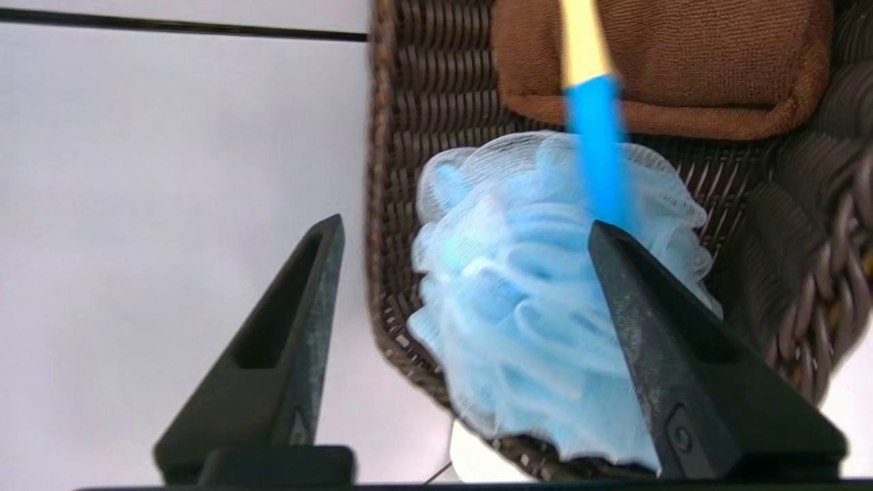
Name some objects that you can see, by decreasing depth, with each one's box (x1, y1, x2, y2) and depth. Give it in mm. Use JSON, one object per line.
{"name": "brown wicker basket", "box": [366, 0, 873, 480], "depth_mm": 143}
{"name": "brown cloth", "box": [492, 0, 833, 140], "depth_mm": 142}

